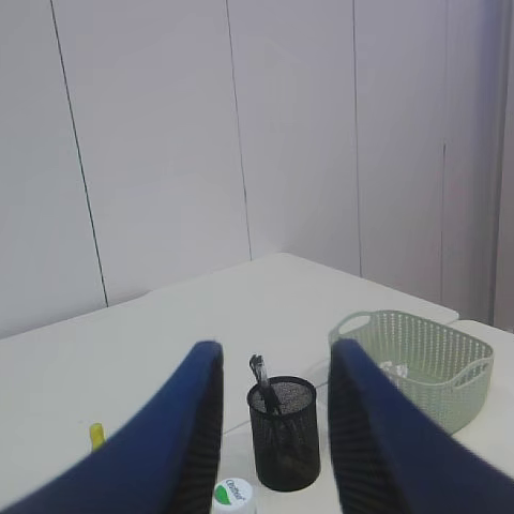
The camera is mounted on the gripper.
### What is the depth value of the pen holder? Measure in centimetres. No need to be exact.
I'd estimate 60cm.

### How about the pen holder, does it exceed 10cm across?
no

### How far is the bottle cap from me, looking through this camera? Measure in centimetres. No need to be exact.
That's 37cm.

